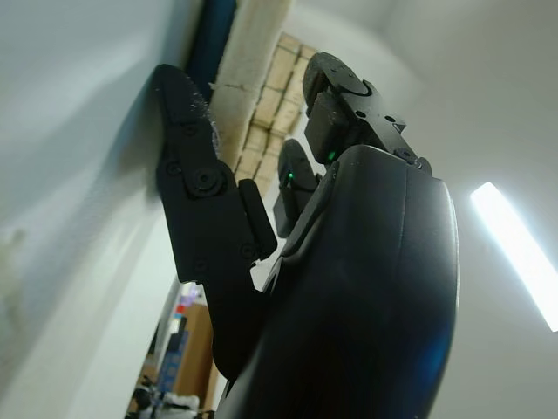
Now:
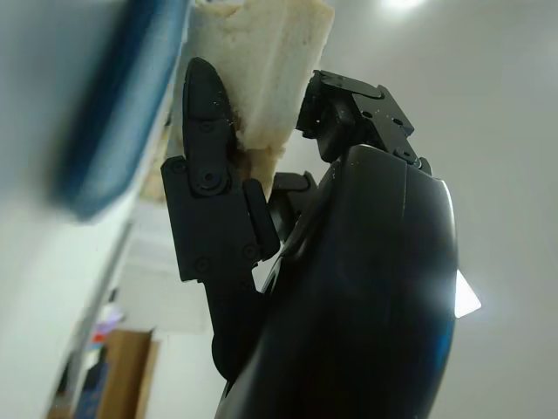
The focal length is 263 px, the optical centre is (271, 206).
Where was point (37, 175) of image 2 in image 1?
[148, 175]
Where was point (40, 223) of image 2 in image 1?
[147, 210]
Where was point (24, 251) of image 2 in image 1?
[137, 230]
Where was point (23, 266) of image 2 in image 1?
[135, 241]
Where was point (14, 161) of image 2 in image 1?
[136, 166]
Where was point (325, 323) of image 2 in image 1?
on the gripper
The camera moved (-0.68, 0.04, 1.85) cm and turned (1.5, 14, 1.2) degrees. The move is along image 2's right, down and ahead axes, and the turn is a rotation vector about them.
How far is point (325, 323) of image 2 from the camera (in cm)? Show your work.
In image 1: it moves with the camera, so can't triangulate
Depth ≈ 5.2 cm
